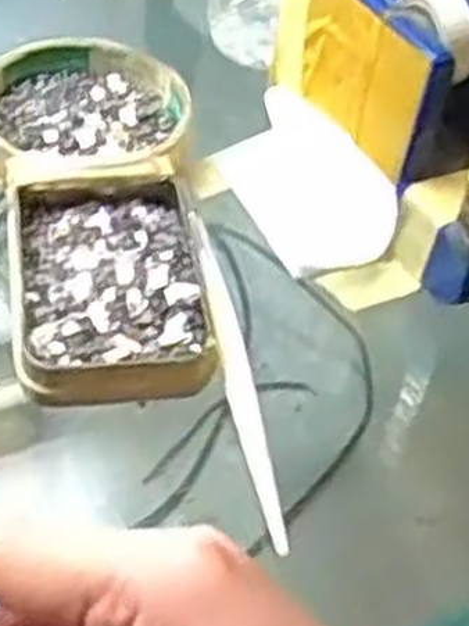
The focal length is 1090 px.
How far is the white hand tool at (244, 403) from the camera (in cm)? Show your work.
Edge pixels: (200, 215), (278, 555)
Real size parallel to the image plane ~ 11.0 cm
Size in the image = sqrt((278 - 200)**2 + (555 - 215)**2) = 349 px
Distance from the camera = focal length * real size / size in the image = 1090 * 11.0 / 349 = 34.4 cm
